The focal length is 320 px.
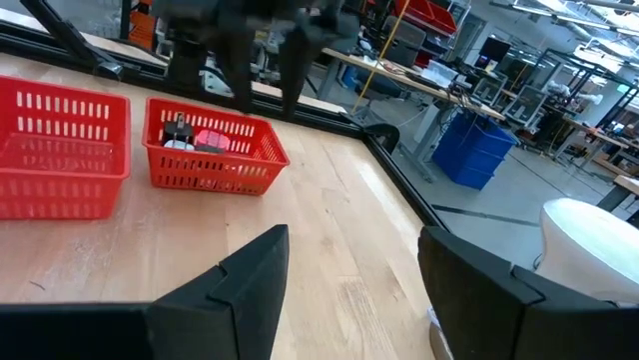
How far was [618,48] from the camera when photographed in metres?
4.074

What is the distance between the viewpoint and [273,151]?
1.331 ft

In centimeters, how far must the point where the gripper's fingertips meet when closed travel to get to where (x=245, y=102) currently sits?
21.7

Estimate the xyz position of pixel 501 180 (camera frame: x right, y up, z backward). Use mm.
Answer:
(2083, 6, -3722)

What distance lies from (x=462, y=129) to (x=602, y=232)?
3.119 metres

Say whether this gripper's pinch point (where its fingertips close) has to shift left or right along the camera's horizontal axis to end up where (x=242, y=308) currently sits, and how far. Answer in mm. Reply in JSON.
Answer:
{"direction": "left", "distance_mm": 26}

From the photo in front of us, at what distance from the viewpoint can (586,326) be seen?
45mm

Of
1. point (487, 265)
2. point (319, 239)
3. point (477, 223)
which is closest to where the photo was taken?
point (487, 265)

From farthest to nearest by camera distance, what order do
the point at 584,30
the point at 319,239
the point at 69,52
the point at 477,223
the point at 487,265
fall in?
the point at 584,30 > the point at 477,223 > the point at 69,52 > the point at 319,239 > the point at 487,265

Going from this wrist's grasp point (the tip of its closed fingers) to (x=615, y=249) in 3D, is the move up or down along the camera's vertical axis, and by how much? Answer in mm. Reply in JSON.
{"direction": "down", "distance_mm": 26}

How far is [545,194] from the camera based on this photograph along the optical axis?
3893mm

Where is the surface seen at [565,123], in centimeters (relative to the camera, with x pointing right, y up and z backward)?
(341.7, 80.7, -448.1)

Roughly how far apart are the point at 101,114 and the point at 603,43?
567.4 cm

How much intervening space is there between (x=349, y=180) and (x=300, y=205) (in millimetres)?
135

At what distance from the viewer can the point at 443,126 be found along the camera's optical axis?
10.600 ft

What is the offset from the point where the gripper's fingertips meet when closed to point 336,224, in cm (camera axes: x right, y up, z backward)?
(0.8, -3.7, -30.1)

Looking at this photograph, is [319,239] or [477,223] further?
[477,223]

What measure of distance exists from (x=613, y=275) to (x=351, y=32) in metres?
0.280

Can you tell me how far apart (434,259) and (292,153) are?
1.456 ft

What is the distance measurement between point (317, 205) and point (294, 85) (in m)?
0.171

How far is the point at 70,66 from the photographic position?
0.472 m

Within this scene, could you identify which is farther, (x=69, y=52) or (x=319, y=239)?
(x=69, y=52)

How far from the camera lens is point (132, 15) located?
221.2cm

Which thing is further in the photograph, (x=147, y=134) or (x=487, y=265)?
(x=147, y=134)

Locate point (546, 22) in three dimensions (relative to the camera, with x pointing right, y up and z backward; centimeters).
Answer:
(301.0, 212.5, -427.8)

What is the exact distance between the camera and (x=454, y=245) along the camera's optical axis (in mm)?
85

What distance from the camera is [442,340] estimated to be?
295mm
